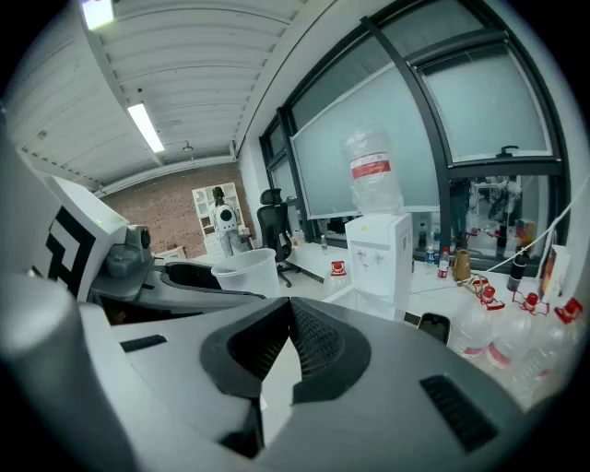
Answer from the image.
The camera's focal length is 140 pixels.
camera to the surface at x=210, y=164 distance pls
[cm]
It's roughly 276.0 cm from the lens.

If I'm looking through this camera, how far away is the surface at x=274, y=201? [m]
Depth: 1.566 m.

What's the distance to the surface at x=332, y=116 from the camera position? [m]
Depth: 1.191 m.

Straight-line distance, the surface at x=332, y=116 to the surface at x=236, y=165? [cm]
270.7 cm

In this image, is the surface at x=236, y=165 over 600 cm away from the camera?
no

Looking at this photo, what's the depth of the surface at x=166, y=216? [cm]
The surface at x=166, y=216 sits about 245.8 cm away.

